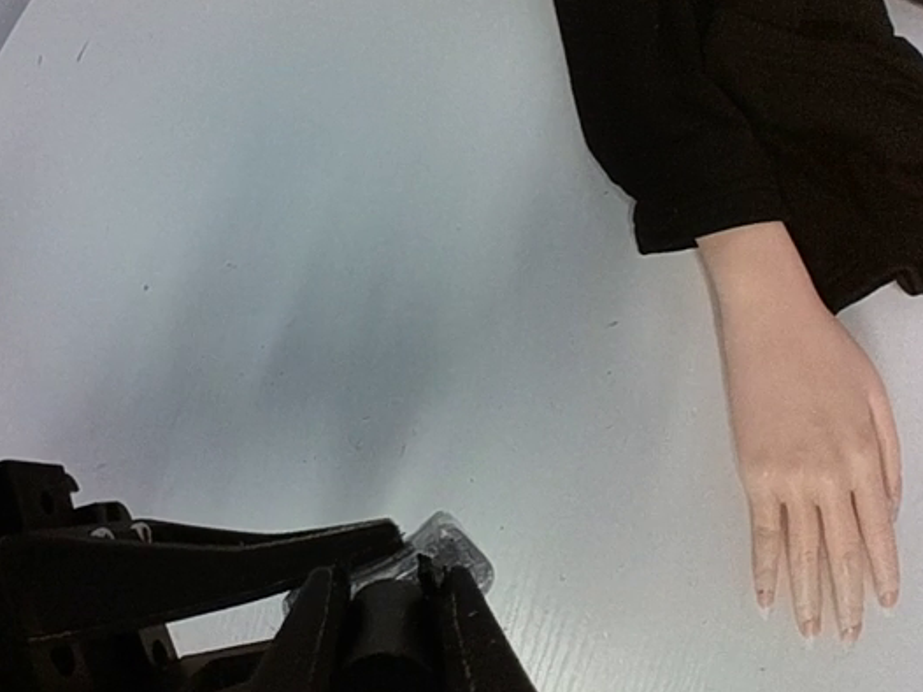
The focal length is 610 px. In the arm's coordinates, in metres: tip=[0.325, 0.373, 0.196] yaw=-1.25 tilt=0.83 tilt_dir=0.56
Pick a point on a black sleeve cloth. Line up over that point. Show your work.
Black sleeve cloth: pixel (750, 92)
Going straight down, the gripper lands at: (503, 515)
Gap right in the picture ≈ 0.145 m
Gap up in the picture ≈ 0.189 m
Picture right, in the arm's axes = (cos(yaw), sin(yaw)) = (cos(-1.25), sin(-1.25)) = (0.315, -0.949)
Picture up, in the arm's axes = (-sin(yaw), cos(yaw)) = (0.949, 0.315)
Move = gap right × picture right + gap up × picture up = 0.145 × (0.315, -0.949) + 0.189 × (0.949, 0.315) = (0.225, -0.078) m
Goal = tip + move = (0.325, 0.373) + (0.225, -0.078) = (0.550, 0.295) m
Length of the move = √(0.225² + (-0.078)²) = 0.238 m
Lined up already (within 0.02 m)? 0.238 ≥ 0.02, so no
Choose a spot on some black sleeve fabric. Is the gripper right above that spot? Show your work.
Black sleeve fabric: pixel (669, 137)
Going straight down, the gripper lands at: (503, 515)
Gap right in the picture ≈ 0.096 m
Gap up in the picture ≈ 0.167 m
Picture right, in the arm's axes = (cos(yaw), sin(yaw)) = (cos(-1.25), sin(-1.25)) = (0.315, -0.949)
Picture up, in the arm's axes = (-sin(yaw), cos(yaw)) = (0.949, 0.315)
Move = gap right × picture right + gap up × picture up = 0.096 × (0.315, -0.949) + 0.167 × (0.949, 0.315) = (0.189, -0.038) m
Goal = tip + move = (0.325, 0.373) + (0.189, -0.038) = (0.514, 0.335) m
Length of the move = √(0.189² + (-0.038)²) = 0.193 m
Lined up (within 0.02 m)? 0.193 ≥ 0.02, so no
